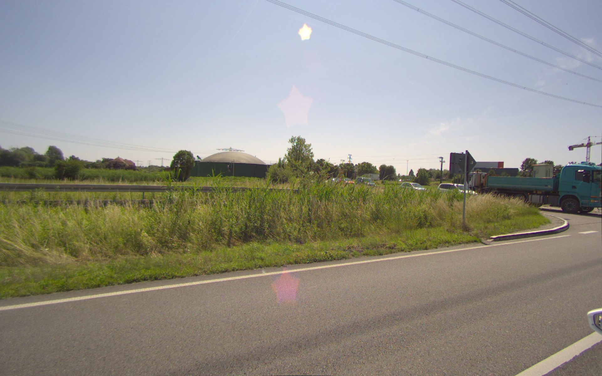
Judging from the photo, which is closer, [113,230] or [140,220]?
[113,230]

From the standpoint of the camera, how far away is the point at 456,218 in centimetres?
1071

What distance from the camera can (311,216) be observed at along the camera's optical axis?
9.83 meters

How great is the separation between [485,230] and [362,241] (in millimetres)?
4783

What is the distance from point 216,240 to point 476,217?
11.1 m

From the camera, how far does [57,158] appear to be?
63983mm

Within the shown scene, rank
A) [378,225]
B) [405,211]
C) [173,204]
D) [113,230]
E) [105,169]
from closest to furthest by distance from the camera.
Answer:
[113,230], [173,204], [378,225], [405,211], [105,169]

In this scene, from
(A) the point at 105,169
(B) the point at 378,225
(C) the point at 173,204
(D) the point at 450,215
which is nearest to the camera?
(C) the point at 173,204

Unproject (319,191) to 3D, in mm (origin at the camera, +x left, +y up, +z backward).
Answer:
(-548, -30, -10577)

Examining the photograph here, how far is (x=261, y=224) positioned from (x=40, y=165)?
81.7 m

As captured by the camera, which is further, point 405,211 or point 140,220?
point 405,211

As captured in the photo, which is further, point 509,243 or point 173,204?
point 509,243

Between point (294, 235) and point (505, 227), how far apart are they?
7682 millimetres

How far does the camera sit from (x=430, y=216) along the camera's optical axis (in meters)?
12.6

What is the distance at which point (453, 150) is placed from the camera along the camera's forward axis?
2483 cm

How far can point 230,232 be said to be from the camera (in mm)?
8004

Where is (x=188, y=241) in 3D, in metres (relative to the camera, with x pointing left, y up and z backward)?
(2.85, -1.22, -7.65)

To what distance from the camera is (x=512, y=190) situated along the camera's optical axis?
2602 cm

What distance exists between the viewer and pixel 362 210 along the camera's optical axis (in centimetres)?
1106

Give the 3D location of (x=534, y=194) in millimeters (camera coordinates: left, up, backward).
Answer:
(-17789, -322, -23741)

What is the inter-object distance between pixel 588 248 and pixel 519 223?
3.82 meters

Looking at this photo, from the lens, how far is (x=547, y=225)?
12.5m

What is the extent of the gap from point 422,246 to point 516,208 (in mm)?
11938
